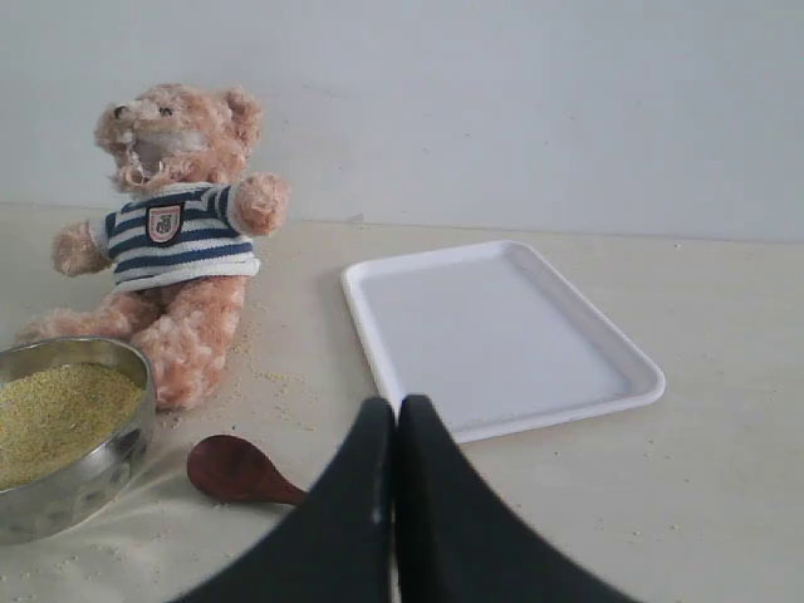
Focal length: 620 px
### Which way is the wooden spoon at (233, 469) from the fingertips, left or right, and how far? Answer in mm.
left by 98

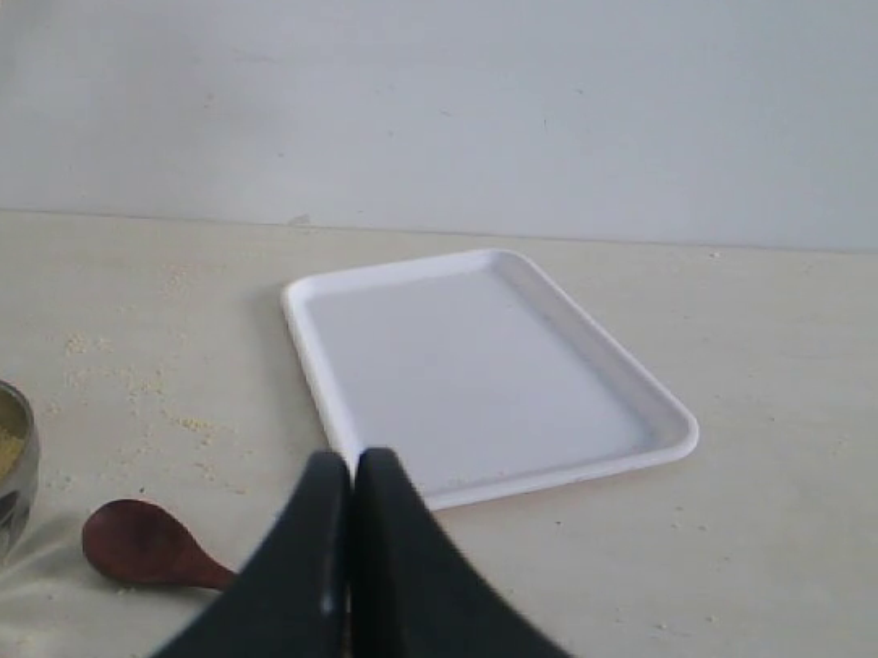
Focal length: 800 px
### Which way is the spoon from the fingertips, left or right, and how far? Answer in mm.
left by 97

